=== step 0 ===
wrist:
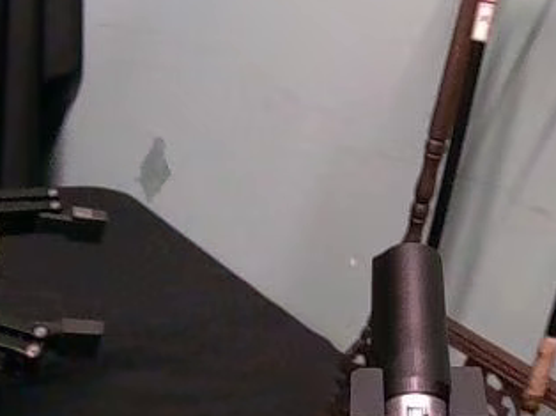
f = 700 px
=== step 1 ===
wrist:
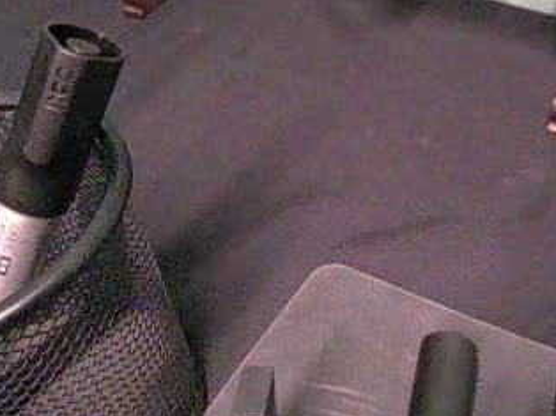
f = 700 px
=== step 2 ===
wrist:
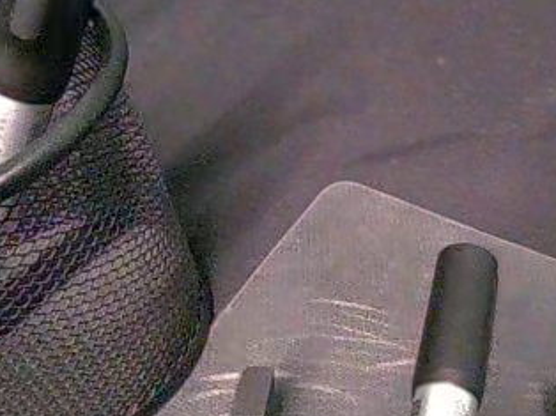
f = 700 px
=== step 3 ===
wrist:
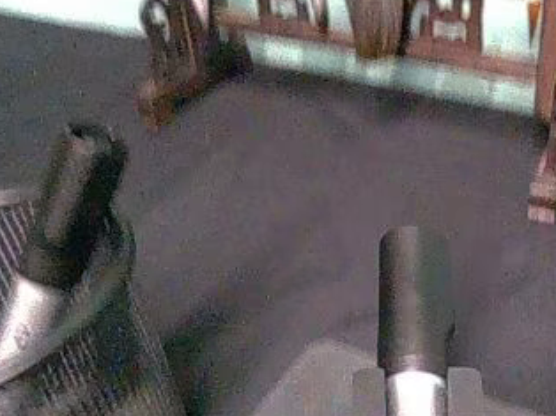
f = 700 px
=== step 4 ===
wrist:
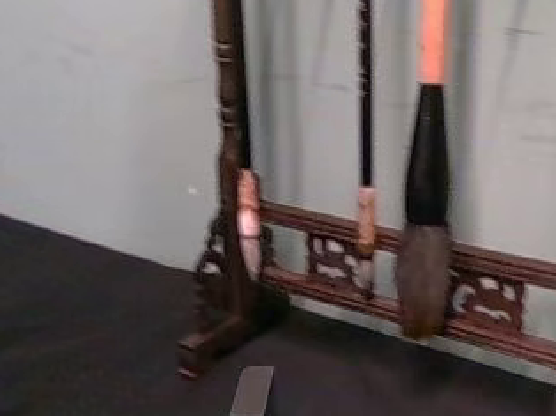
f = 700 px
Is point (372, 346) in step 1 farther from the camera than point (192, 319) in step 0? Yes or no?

No

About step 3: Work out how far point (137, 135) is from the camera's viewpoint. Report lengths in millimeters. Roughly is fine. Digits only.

456

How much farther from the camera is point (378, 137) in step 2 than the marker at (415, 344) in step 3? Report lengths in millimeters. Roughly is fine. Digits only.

110

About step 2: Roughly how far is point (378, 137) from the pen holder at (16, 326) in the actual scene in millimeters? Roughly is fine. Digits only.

153

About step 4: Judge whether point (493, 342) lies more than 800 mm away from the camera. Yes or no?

No

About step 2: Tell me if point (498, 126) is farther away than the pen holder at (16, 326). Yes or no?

Yes

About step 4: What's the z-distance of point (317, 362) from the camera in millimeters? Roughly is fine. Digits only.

471

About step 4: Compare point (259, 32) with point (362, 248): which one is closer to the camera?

point (362, 248)

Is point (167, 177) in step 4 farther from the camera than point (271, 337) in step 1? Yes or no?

Yes

